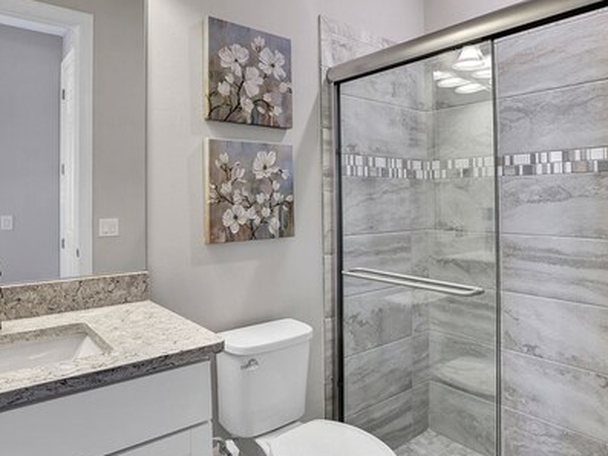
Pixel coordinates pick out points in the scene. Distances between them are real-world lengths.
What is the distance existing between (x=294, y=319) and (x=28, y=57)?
55.0 inches

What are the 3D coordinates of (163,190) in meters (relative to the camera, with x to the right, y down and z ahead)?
(-0.52, -0.14, 1.58)

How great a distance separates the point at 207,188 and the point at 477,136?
3.46 feet

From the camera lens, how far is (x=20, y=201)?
4.33 ft

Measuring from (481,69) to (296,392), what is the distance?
1397 millimetres

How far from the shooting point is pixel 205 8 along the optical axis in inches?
65.8

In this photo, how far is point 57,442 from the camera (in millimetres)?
882

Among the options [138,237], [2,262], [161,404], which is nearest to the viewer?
[161,404]

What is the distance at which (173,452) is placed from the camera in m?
1.04

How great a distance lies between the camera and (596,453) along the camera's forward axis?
193cm

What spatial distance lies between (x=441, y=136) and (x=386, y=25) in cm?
92

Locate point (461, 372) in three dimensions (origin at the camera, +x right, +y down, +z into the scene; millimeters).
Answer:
(650, 597, 1856)

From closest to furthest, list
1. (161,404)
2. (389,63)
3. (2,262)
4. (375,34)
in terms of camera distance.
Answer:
(161,404)
(2,262)
(389,63)
(375,34)

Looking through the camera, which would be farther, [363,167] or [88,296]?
[363,167]

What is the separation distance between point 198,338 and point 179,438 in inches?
9.0

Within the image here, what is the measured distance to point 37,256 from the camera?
4.43 feet

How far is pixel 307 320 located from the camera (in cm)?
203

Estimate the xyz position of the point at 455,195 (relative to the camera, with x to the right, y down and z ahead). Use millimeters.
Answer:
(610, -135, 1788)

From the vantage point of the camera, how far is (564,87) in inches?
77.8

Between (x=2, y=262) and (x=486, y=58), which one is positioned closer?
(x=2, y=262)

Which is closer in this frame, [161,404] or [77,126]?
[161,404]

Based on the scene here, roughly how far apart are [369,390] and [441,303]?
0.58 m

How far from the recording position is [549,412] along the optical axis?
6.77 ft
